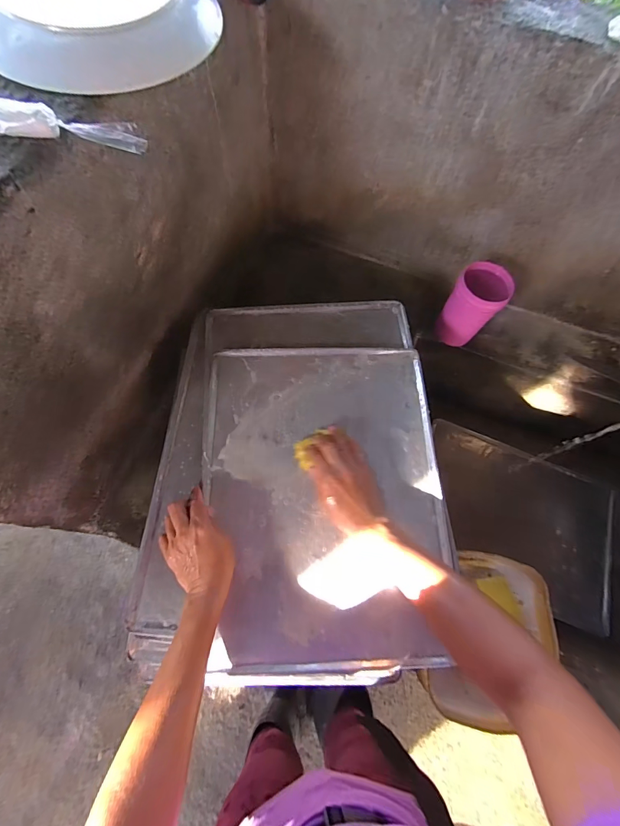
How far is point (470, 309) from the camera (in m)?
0.619
